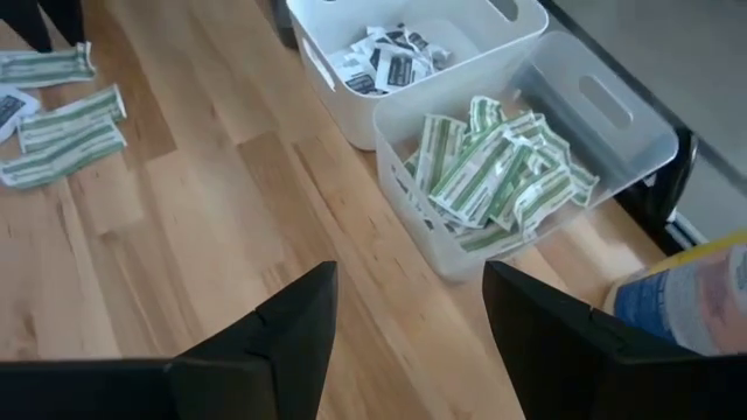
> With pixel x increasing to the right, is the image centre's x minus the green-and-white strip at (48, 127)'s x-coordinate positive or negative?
Positive.
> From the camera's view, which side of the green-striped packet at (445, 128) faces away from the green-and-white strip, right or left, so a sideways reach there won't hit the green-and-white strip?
Right.
